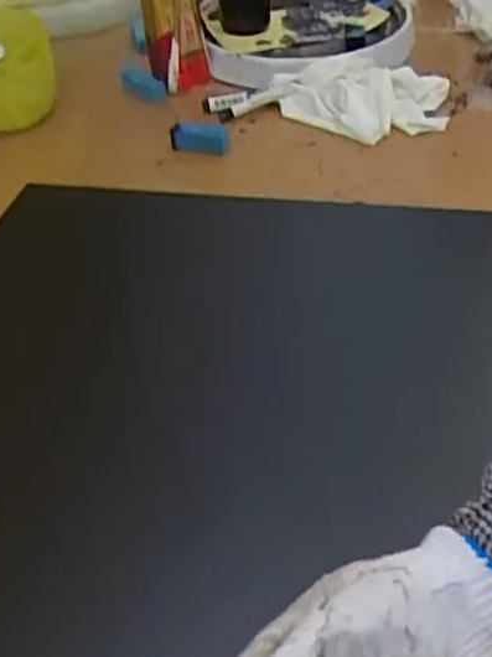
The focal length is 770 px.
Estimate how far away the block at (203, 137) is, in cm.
85.3
